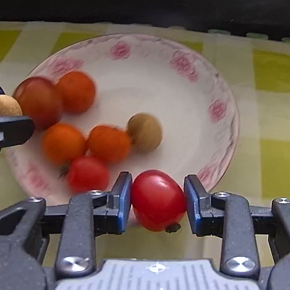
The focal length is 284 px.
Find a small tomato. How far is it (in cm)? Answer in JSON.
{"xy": [88, 174], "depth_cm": 17.6}
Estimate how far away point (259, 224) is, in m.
0.086
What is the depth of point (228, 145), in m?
0.190
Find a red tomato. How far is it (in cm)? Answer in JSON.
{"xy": [158, 199], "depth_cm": 12.1}
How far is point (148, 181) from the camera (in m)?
0.127
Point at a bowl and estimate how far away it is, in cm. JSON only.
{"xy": [154, 67], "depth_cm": 25.8}
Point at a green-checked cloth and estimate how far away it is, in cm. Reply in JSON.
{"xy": [280, 75], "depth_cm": 27.0}
